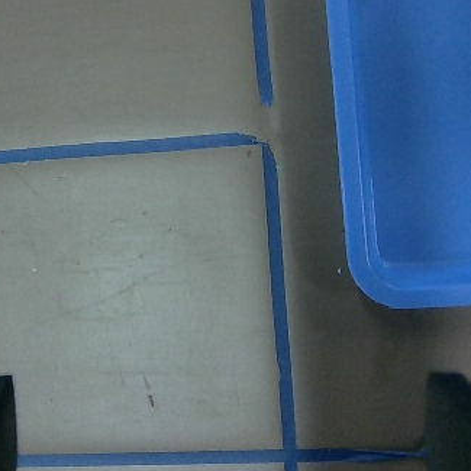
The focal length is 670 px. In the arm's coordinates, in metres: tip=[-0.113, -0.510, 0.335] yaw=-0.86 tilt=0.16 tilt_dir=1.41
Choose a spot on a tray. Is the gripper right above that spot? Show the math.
Tray: pixel (357, 225)
Spot straight below the gripper: (242, 222)
Error right in the image: about 0.079 m
Error up in the image: about 0.001 m
Image right, in the arm's axes = (cos(yaw), sin(yaw)) = (cos(-0.86), sin(-0.86)) = (0.652, -0.758)
Image up, in the arm's axes = (-sin(yaw), cos(yaw)) = (0.758, 0.652)
Move = error right * image right + error up * image up = 0.079 * (0.652, -0.758) + 0.001 * (0.758, 0.652) = (0.052, -0.059) m
Goal = tip + move = (-0.113, -0.510) + (0.052, -0.059) = (-0.061, -0.569) m
Distance to move = sqrt(0.052^2 + (-0.059)^2) = 0.079 m
Lined up (within 0.02 m)? 0.079 >= 0.02, so no
